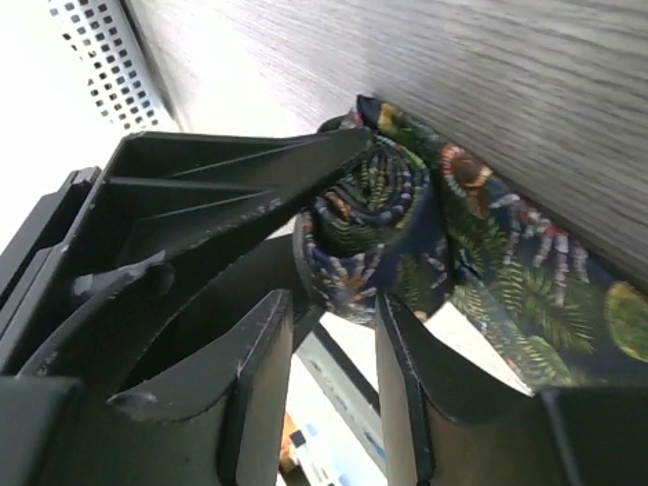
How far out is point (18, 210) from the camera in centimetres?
76.6

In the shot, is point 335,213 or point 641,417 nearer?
point 641,417

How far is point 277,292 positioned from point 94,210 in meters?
0.06

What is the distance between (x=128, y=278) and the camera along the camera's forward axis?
128 mm

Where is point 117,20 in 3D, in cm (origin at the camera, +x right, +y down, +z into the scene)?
(-18.8, -20.4, 49.3)

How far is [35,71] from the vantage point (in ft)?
1.62

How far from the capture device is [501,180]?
0.447ft

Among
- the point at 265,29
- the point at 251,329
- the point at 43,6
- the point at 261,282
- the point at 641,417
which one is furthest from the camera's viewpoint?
the point at 43,6

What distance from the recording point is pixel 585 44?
0.10 meters

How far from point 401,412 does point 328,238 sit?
0.265ft

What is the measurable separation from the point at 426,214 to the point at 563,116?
0.05 meters

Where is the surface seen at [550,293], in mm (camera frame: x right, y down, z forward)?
(57, 13, 133)

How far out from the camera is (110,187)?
0.528 ft

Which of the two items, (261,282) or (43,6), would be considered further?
(43,6)

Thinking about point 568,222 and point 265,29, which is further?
point 265,29

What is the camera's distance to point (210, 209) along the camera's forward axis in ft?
0.53

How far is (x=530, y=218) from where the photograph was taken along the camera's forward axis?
0.13m

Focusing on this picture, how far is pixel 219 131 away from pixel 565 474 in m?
0.39

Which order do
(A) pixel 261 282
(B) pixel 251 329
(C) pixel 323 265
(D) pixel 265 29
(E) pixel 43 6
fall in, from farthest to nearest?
(E) pixel 43 6
(D) pixel 265 29
(A) pixel 261 282
(C) pixel 323 265
(B) pixel 251 329

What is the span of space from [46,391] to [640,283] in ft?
0.38

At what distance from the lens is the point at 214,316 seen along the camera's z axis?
0.618 ft

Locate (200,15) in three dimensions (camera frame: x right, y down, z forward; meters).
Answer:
(-0.070, -0.129, 0.306)

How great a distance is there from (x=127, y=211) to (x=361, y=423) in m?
0.34
